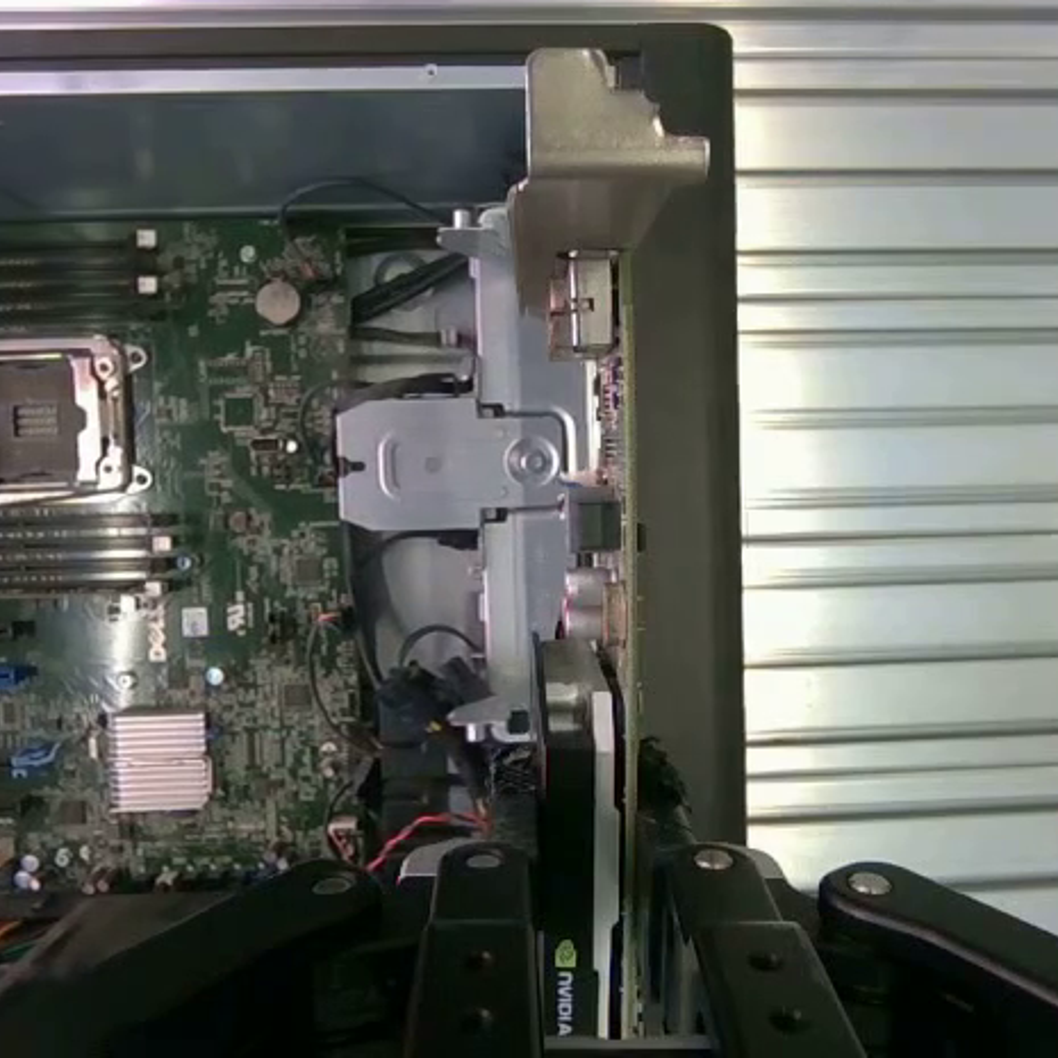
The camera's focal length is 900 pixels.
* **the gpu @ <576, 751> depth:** 13.3 cm
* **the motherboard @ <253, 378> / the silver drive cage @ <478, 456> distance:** 14.0 cm
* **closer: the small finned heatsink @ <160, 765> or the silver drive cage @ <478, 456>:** The silver drive cage
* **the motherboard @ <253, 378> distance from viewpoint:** 41.3 cm
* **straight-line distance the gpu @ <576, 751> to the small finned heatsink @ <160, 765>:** 34.1 cm
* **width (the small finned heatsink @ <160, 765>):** 4.7 cm
